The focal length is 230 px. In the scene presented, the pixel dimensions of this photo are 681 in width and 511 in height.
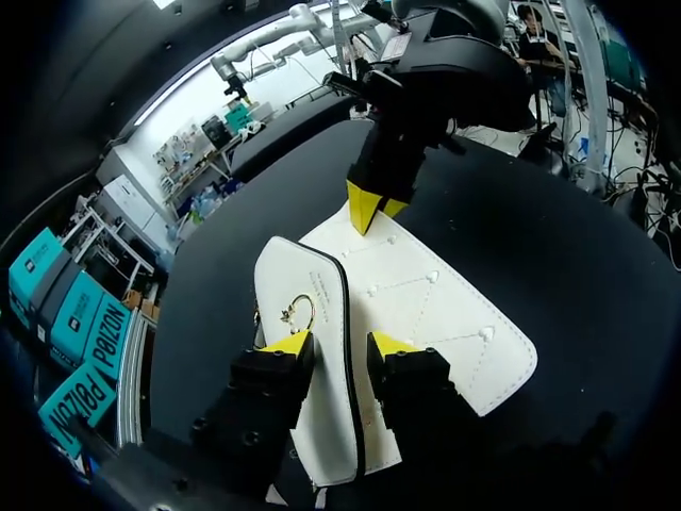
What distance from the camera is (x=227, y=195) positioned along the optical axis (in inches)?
139.21

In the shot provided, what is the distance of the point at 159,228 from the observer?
9.826 ft

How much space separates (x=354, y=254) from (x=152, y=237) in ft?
13.039

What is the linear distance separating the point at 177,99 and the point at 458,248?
496.9 cm

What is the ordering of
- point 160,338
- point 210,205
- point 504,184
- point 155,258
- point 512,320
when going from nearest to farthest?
point 512,320, point 504,184, point 160,338, point 155,258, point 210,205

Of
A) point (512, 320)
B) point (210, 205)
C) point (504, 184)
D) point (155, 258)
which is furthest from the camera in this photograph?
point (210, 205)

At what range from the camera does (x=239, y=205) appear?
0.529 metres

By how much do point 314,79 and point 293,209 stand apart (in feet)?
15.016

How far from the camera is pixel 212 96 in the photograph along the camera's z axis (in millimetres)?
2963

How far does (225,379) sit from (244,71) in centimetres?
156.1

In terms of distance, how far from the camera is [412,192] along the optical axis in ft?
0.561

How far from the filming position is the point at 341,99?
950mm

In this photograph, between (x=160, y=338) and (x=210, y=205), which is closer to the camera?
(x=160, y=338)

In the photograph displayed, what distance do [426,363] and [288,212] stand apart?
334 millimetres

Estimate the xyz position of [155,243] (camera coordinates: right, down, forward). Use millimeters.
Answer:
(-2969, -167, 2734)

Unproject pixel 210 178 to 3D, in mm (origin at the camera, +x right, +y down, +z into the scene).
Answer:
(-2459, -1426, 3590)

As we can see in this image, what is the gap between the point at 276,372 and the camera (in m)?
0.075

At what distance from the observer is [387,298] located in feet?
0.466

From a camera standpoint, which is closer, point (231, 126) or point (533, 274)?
point (533, 274)

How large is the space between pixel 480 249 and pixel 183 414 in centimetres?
39.9

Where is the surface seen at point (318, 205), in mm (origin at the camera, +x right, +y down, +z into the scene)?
(-32, -71, 332)

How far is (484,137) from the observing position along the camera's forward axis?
57.58 inches

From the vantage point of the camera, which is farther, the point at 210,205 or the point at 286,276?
the point at 210,205
